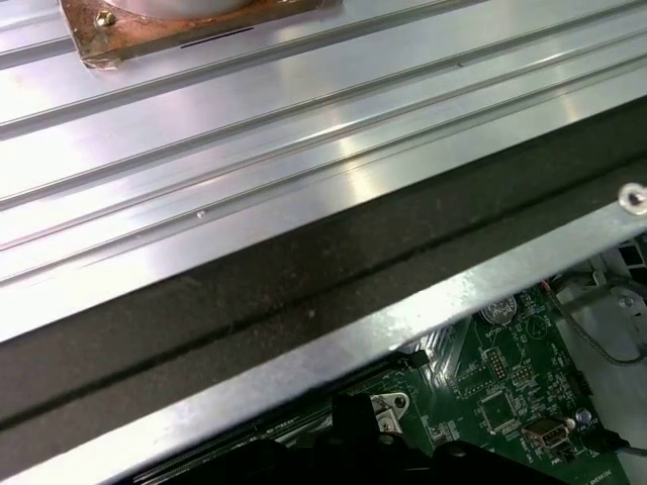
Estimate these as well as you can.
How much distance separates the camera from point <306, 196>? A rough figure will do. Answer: 22 cm
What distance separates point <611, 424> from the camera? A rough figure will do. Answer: 22 cm
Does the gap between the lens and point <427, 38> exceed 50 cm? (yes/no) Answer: no
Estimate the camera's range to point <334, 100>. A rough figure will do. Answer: 24 cm
